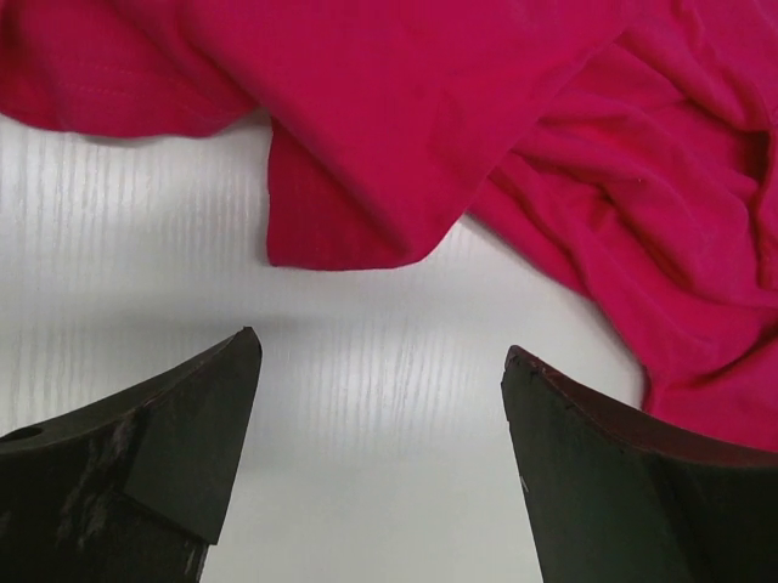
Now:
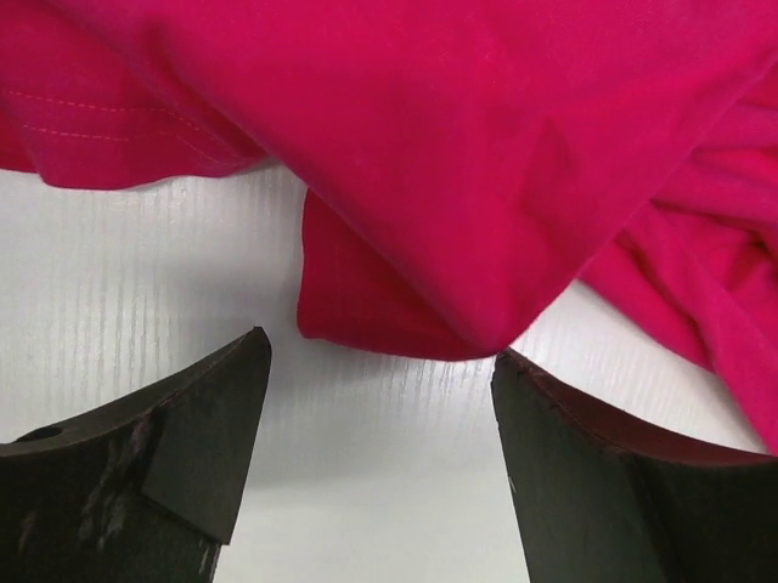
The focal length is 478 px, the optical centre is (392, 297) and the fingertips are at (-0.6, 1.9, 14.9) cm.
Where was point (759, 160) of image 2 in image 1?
[593, 130]
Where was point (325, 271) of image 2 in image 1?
[287, 209]
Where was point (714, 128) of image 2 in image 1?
[553, 101]
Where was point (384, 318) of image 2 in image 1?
[337, 240]
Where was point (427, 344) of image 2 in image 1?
[371, 256]
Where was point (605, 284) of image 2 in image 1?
[498, 221]
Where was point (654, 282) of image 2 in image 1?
[534, 220]
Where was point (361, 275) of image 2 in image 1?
[317, 208]
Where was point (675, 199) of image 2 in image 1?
[538, 154]
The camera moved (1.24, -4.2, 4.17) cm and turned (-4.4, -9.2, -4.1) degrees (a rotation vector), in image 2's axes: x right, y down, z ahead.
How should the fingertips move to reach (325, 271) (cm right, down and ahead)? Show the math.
Match in image 1: (287, 209)
Lens distortion: small
Without the rotation = (287, 209) rotated by (4.4, 9.2, 4.1) degrees = (372, 168)
Disparity in y = 168 - 271 = -103 px
Pixels from centre = 168 - 297 = -129 px
Depth = (focal length * move down - pixels from centre * move ahead) / disparity = (478 * (-4.2) - (-129) * 4.17) / (-103) = (-2007.6 - (-537.93)) / (-103) = -1469.67 / (-103) = 14.3 cm
Right of the camera = (x - centre x) * depth / focal length = (325 - 392) * 14.3 / 478 = -2.0 cm
Down from the camera = (y - centre y) * depth / focal length = (271 - 297) * 14.3 / 478 = -0.8 cm
Offset = (right, down, depth) - fingertips = (-2.0, -0.8, 14.3) - (-0.6, 1.9, 14.9) = (-1.4, -2.7, -0.6) cm
Between the fingers? no
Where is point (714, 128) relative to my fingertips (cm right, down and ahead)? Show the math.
Match in image 1: (553, 101)
Lens distortion: small
Without the rotation = (553, 101) rotated by (4.4, 9.2, 4.1) degrees = (669, 56)
Disparity in y = 56 - 128 = -72 px
Pixels from centre = 56 - 297 = -241 px
Depth = (focal length * move down - pixels from centre * move ahead) / disparity = (478 * (-4.2) - (-241) * 4.17) / (-72) = (-2007.6 - (-1004.97)) / (-72) = -1002.63 / (-72) = 13.9 cm
Right of the camera: about 9.5 cm
Down from the camera: about -5.0 cm
Offset = (right, down, depth) - fingertips = (9.5, -5.0, 13.9) - (-0.6, 1.9, 14.9) = (10.1, -6.9, -1.0) cm
Between the fingers? no
